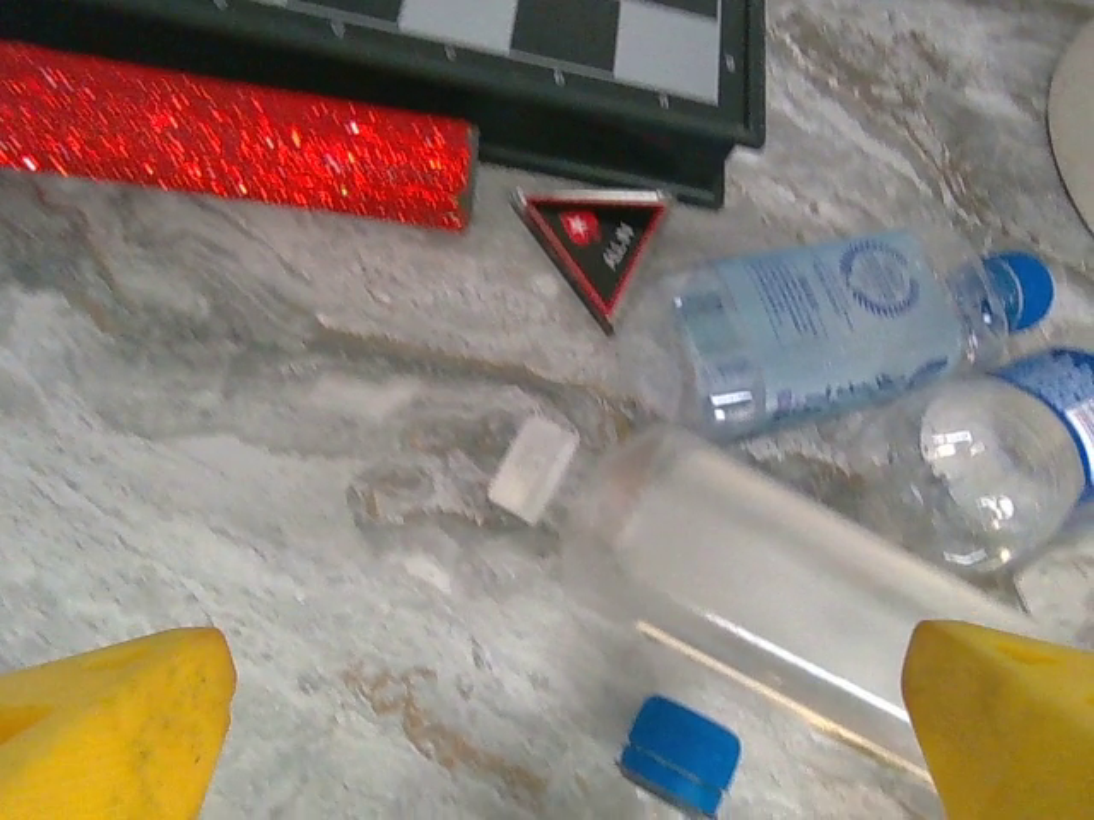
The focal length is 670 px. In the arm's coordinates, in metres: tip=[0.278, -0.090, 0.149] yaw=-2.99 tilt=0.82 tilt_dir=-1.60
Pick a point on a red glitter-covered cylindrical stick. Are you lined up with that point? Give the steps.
Red glitter-covered cylindrical stick: pixel (81, 115)
Where the gripper would land if lowered vertically: (485, 662)
Error right in the image ≈ -0.138 m
Error up in the image ≈ 0.162 m
Image right, in the arm's axes = (cos(yaw), sin(yaw)) = (cos(-2.99), sin(-2.99)) = (-0.989, -0.151)
Image up, in the arm's axes = (-sin(yaw), cos(yaw)) = (0.151, -0.989)
Move = error right × image right + error up × image up = -0.138 × (-0.989, -0.151) + 0.162 × (0.151, -0.989) = (0.161, -0.139) m
New position = tip + move = (0.278, -0.090) + (0.161, -0.139) = (0.439, -0.229) m
Length of the move = √(0.161² + (-0.139)²) = 0.213 m
Lined up (within 0.02 m)? 0.213 ≥ 0.02, so no
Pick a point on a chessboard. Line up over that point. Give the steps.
Chessboard: pixel (609, 93)
Where the gripper would land if lowered vertically: (485, 662)
Error right in the image ≈ 0.034 m
Error up in the image ≈ 0.194 m
Image right, in the arm's axes = (cos(yaw), sin(yaw)) = (cos(-2.99), sin(-2.99)) = (-0.989, -0.151)
Image up, in the arm's axes = (-sin(yaw), cos(yaw)) = (0.151, -0.989)
Move = error right × image right + error up × image up = 0.034 × (-0.989, -0.151) + 0.194 × (0.151, -0.989) = (-0.004, -0.197) m
New position = tip + move = (0.278, -0.090) + (-0.004, -0.197) = (0.274, -0.287) m
Length of the move = √((-0.004)² + (-0.197)²) = 0.197 m
Lined up before moving (within 0.02 m)? 0.197 ≥ 0.02, so no
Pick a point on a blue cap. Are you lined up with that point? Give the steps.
Blue cap: pixel (681, 755)
Where the gripper would land if lowered vertically: (485, 662)
Error right in the image ≈ 0.051 m
Error up in the image ≈ -0.024 m
Image right, in the arm's axes = (cos(yaw), sin(yaw)) = (cos(-2.99), sin(-2.99)) = (-0.989, -0.151)
Image up, in the arm's axes = (-sin(yaw), cos(yaw)) = (0.151, -0.989)
Move = error right × image right + error up × image up = 0.051 × (-0.989, -0.151) + (-0.024) × (0.151, -0.989) = (-0.054, 0.016) m
New position = tip + move = (0.278, -0.090) + (-0.054, 0.016) = (0.224, -0.074) m
Length of the move = √((-0.054)² + 0.016²) = 0.056 m
Lined up (within 0.02 m)? 0.056 ≥ 0.02, so no
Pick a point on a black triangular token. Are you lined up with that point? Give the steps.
Black triangular token: pixel (594, 234)
Where the gripper would land if lowered vertically: (485, 662)
Error right in the image ≈ 0.035 m
Error up in the image ≈ 0.157 m
Image right, in the arm's axes = (cos(yaw), sin(yaw)) = (cos(-2.99), sin(-2.99)) = (-0.989, -0.151)
Image up, in the arm's axes = (-sin(yaw), cos(yaw)) = (0.151, -0.989)
Move = error right × image right + error up × image up = 0.035 × (-0.989, -0.151) + 0.157 × (0.151, -0.989) = (-0.011, -0.161) m
New position = tip + move = (0.278, -0.090) + (-0.011, -0.161) = (0.267, -0.251) m
Length of the move = √((-0.011)² + (-0.161)²) = 0.161 m
Lined up (within 0.02 m)? 0.161 ≥ 0.02, so no
